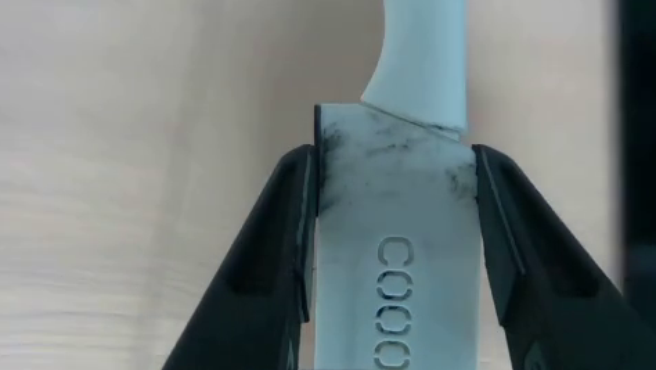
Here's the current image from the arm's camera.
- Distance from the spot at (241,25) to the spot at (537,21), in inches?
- Approx. 6.4 in.
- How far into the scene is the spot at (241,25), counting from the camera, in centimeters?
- Approx. 25.0 cm.
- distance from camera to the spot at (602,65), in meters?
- Approx. 0.227 m.
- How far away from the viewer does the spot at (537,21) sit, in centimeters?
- Approx. 23.7 cm.
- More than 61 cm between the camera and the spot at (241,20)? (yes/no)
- No.
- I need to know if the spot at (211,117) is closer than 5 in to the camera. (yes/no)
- No.
